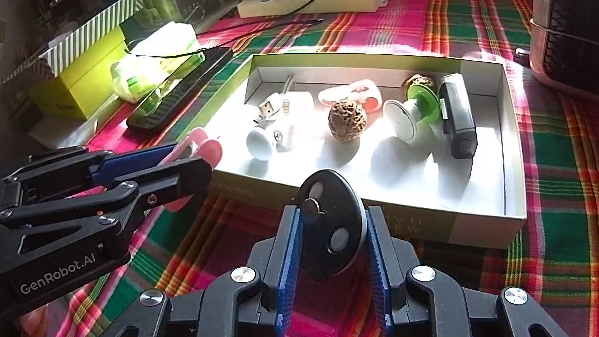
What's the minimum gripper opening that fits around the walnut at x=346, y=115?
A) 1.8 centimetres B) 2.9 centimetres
B) 2.9 centimetres

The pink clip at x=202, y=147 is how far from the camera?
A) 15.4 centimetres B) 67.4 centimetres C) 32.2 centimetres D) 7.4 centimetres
A) 15.4 centimetres

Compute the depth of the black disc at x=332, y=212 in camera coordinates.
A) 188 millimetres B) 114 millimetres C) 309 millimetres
B) 114 millimetres

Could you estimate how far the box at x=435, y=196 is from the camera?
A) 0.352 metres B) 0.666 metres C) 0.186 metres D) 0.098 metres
C) 0.186 metres

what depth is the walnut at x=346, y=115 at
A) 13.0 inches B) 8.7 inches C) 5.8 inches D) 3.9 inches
B) 8.7 inches

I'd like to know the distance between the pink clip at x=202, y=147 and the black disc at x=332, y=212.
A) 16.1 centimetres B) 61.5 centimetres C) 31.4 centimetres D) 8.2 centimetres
D) 8.2 centimetres

